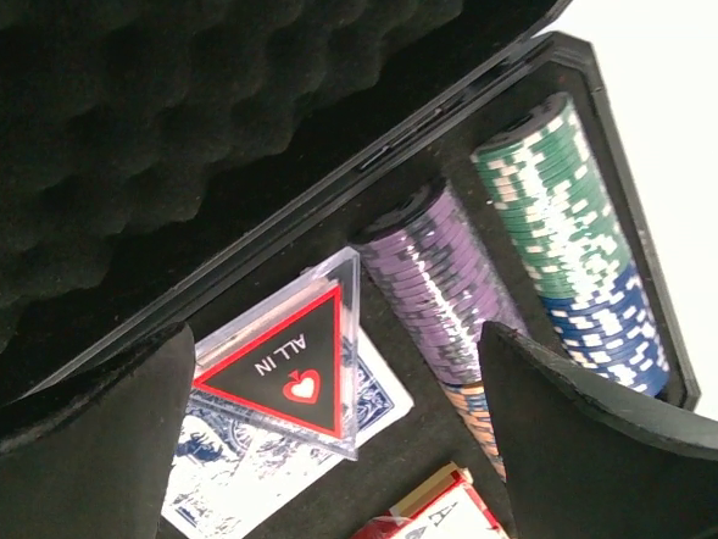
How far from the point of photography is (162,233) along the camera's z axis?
151 millimetres

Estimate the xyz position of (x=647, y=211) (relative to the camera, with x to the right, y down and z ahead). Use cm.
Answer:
(15.5, -3.1, 28.6)

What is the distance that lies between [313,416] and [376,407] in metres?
0.02

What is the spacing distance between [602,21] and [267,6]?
0.19m

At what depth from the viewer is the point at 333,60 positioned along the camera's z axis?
14.7 centimetres

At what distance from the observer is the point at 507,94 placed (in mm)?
176

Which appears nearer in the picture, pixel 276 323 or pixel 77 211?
pixel 77 211

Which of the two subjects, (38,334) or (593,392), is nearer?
(593,392)

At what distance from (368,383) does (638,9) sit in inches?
8.41

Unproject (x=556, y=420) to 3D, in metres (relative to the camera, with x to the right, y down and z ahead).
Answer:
(0.036, 0.028, 0.097)

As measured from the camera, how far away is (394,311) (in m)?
0.18

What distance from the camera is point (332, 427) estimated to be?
0.596 ft

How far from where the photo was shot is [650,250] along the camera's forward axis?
22.2 cm

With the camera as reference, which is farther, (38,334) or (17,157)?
(38,334)

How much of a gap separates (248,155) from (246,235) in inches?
0.92

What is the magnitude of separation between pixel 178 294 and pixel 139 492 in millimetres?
60

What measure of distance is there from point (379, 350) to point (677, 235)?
211 mm

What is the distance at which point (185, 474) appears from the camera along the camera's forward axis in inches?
6.60

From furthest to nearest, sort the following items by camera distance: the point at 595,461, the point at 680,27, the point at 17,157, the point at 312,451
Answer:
the point at 680,27
the point at 312,451
the point at 17,157
the point at 595,461

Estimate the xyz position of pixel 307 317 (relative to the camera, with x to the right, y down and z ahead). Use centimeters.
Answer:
(-1.6, 1.5, 16.5)

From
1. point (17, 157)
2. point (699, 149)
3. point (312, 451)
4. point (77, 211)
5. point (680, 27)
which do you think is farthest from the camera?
point (699, 149)

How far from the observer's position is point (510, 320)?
0.611 ft

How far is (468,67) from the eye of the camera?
16.1cm
